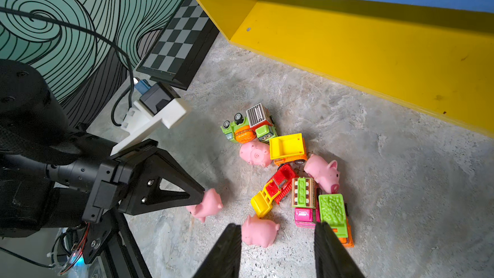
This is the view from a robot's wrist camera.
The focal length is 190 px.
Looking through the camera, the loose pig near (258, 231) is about 21.5 cm away.
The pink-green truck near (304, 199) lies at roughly 20.3 cm from the camera.
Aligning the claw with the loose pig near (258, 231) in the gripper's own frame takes 1.8 cm to the left and 11.0 cm down.
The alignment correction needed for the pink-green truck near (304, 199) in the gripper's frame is 3.2 cm to the right and 7.0 cm down.
